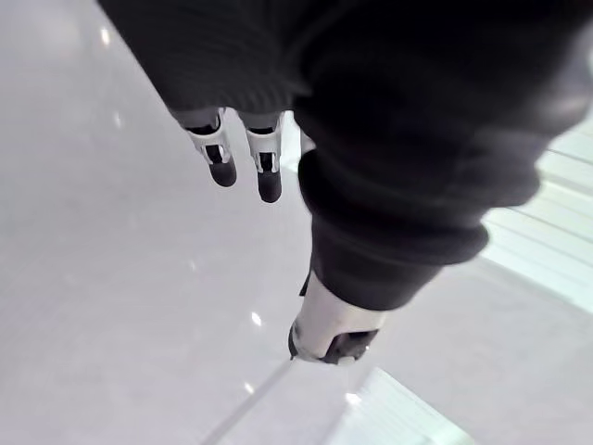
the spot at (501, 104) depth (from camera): 2 inches
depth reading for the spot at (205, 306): 33 inches
